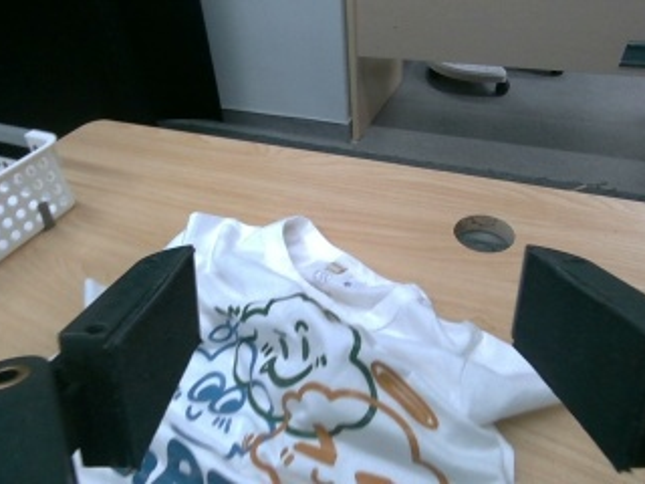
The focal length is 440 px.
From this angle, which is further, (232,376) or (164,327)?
(232,376)

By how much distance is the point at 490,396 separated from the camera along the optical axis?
24.1cm

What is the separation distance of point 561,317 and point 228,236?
0.318m

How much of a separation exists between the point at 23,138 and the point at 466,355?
449 mm

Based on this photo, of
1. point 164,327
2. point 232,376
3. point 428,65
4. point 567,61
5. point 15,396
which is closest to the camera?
point 15,396

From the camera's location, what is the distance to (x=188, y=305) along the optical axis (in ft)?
0.289

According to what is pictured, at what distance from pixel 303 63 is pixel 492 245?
4.319ft

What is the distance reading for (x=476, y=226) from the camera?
1.255 feet

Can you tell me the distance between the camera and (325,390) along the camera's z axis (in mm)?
242

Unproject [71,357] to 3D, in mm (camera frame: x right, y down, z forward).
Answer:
(-36, 17, 63)

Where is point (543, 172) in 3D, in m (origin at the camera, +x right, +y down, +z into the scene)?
(0.685, -0.216, 1.360)

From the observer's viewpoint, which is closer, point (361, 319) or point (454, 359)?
point (454, 359)

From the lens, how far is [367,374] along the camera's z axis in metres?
0.237

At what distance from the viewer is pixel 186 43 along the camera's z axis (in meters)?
1.428

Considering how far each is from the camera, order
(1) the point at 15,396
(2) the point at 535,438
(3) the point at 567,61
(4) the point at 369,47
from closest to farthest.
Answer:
(1) the point at 15,396 → (2) the point at 535,438 → (3) the point at 567,61 → (4) the point at 369,47

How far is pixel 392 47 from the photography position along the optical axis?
4.511ft

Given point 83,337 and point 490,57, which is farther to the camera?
point 490,57

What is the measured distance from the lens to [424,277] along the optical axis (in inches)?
13.46

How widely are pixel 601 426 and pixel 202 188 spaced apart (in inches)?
17.13

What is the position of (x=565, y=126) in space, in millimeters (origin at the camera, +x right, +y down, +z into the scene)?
(861, -412, 1550)

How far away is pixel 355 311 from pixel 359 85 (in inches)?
52.85

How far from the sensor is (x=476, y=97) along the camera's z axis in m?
1.773

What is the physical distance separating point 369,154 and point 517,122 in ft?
1.869
